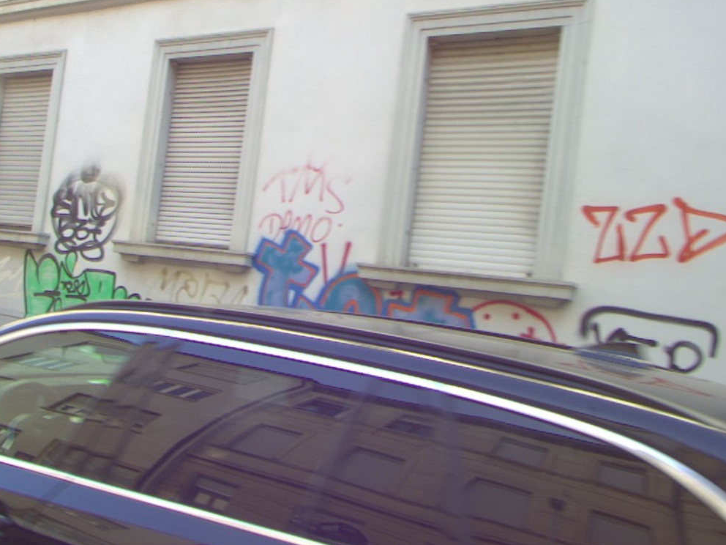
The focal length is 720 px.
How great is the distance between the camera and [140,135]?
23.8 feet

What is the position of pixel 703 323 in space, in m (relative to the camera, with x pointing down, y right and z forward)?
(0.32, 2.18, 4.93)

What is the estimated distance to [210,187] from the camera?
6989mm

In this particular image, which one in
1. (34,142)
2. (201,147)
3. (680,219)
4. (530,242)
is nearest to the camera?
(680,219)

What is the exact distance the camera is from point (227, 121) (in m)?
7.00

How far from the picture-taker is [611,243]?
17.3ft

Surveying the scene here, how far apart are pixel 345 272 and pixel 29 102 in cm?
481

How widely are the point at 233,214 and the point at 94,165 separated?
190 centimetres

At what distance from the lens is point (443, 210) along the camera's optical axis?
19.6 ft

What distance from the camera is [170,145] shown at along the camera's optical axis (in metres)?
7.28

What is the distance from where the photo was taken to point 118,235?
7.29m

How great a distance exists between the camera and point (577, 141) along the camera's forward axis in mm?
5403

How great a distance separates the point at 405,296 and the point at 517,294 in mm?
907

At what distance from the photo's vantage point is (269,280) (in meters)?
6.45

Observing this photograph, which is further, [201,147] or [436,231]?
[201,147]

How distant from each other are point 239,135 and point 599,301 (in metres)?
3.62

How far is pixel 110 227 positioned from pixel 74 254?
1.93 feet

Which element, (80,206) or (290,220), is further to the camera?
(80,206)

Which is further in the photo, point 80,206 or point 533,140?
point 80,206

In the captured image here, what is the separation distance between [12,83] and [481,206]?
19.9 ft

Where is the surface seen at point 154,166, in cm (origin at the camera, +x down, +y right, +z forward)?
(-103, -211, 716)

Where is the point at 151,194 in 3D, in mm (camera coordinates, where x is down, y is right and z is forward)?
(-761, -2143, 7148)

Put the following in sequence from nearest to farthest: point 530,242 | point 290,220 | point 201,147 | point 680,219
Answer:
point 680,219
point 530,242
point 290,220
point 201,147
